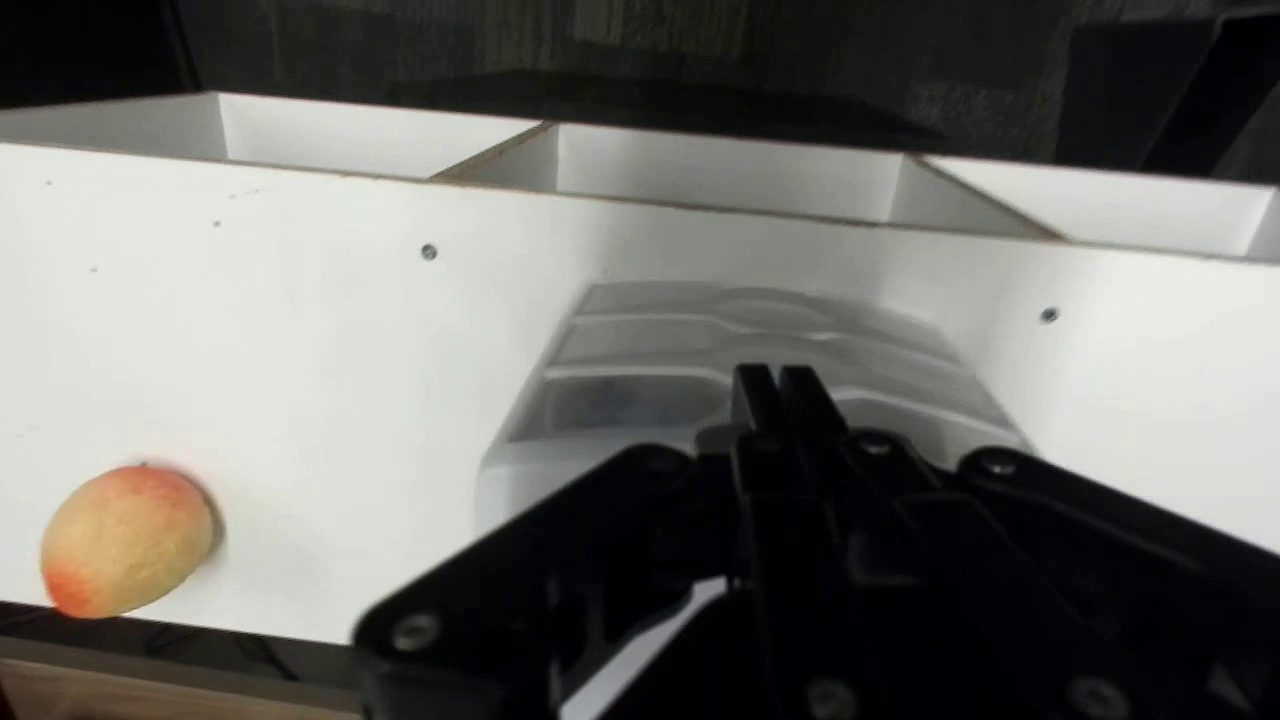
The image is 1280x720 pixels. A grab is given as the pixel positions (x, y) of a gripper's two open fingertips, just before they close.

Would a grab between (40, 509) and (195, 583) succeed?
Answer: Yes

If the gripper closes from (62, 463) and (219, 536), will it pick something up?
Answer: No

